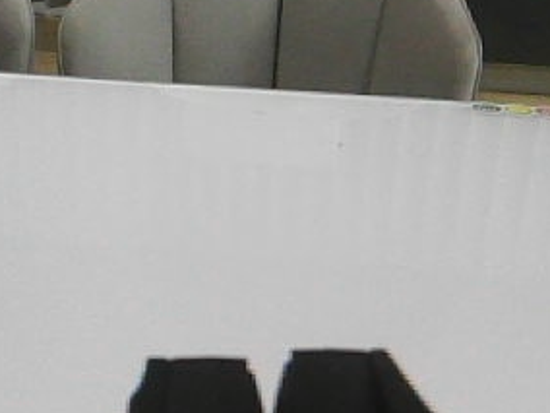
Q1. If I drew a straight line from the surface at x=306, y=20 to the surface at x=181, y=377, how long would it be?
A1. roughly 1.057 m

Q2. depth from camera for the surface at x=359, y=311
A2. roughly 0.527 m

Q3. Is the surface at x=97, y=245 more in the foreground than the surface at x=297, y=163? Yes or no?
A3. yes

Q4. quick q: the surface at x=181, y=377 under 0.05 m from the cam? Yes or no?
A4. no

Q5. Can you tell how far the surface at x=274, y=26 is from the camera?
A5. roughly 1.163 m

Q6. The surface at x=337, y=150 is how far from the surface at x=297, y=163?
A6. roughly 0.045 m

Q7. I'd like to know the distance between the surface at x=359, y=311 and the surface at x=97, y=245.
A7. roughly 0.166 m

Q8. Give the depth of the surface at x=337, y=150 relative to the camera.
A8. roughly 0.746 m

